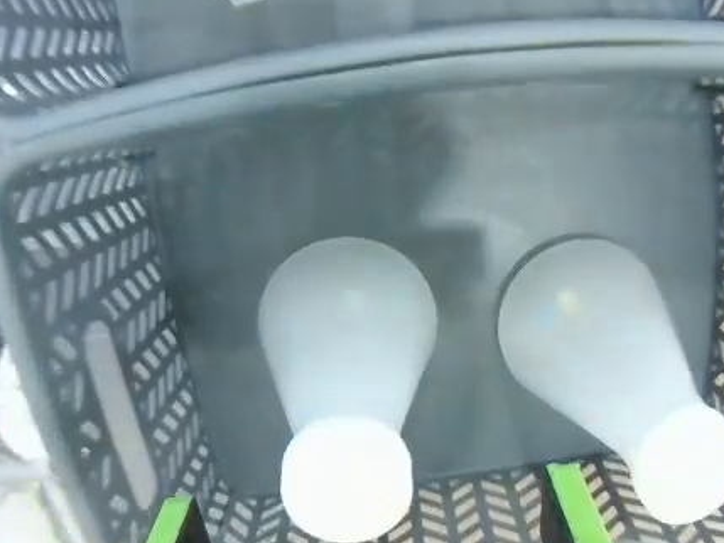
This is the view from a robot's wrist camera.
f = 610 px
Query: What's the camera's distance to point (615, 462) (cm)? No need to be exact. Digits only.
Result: 31
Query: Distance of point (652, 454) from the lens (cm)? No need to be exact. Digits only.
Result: 17
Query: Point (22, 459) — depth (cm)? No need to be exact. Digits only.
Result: 135
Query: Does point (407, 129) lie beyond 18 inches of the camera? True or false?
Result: false
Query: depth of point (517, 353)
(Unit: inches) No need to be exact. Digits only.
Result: 11
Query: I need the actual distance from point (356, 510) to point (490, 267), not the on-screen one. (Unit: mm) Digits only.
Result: 158
